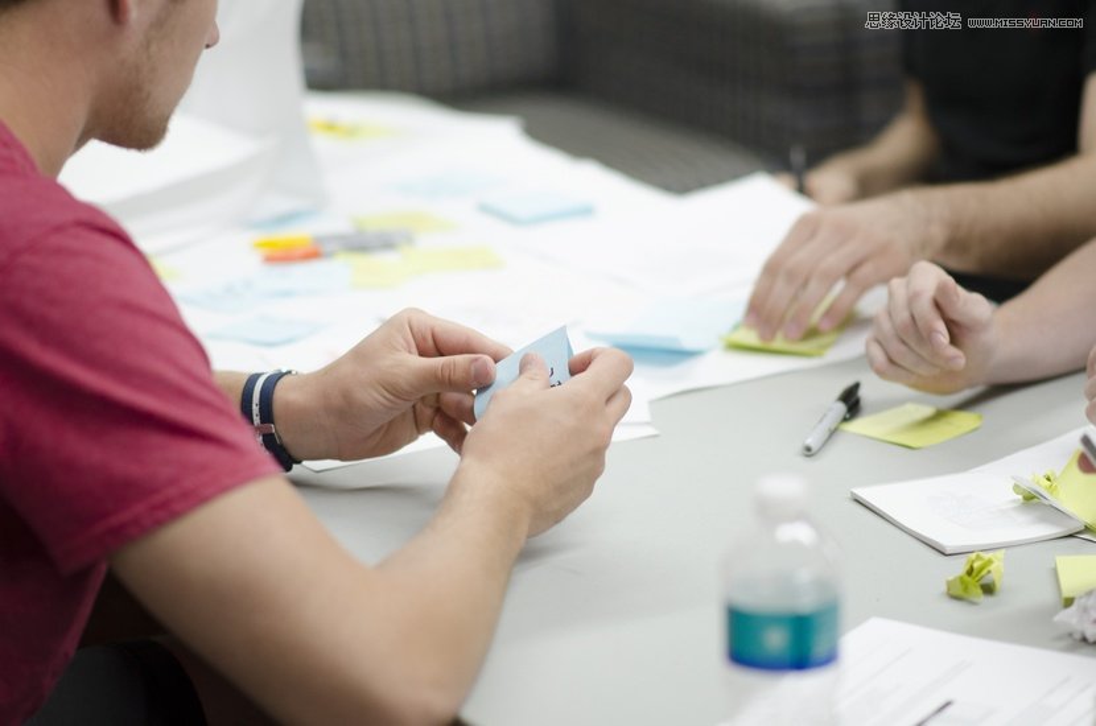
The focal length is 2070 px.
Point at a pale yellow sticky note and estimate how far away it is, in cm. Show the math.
Position in the image: (915, 425)
Opposite edges: (841, 428), (981, 423)
Apparent size = √((981 − 841)² + (428 − 423)²) = 140 px
Physical size ≈ 8.8 cm
Distance = focal length × physical size ÷ apparent size = 2070 × 8.8 ÷ 140 = 130.1 cm
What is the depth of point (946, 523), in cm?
118.4
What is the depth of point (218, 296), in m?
1.541
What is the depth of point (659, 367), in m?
1.397
